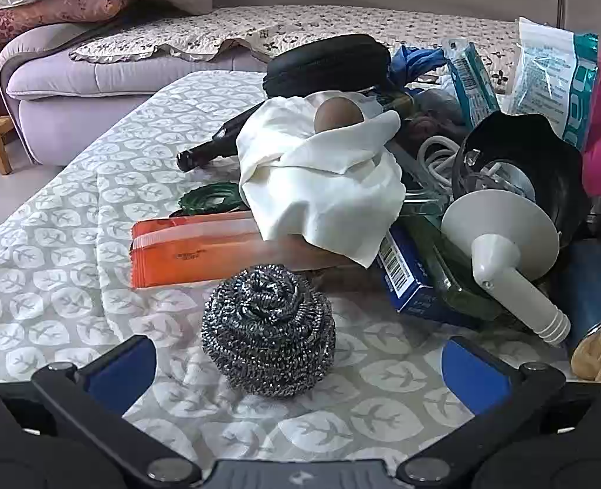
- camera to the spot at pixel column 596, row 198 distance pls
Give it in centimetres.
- 15.6 cm
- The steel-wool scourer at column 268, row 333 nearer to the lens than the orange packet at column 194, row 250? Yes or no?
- Yes
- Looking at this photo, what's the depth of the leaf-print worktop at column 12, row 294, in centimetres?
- 19.6 cm
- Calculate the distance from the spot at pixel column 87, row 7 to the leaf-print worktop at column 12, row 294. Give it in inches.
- 37.8 in
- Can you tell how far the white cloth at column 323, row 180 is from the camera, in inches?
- 7.3 in
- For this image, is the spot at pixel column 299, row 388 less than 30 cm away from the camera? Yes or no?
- Yes
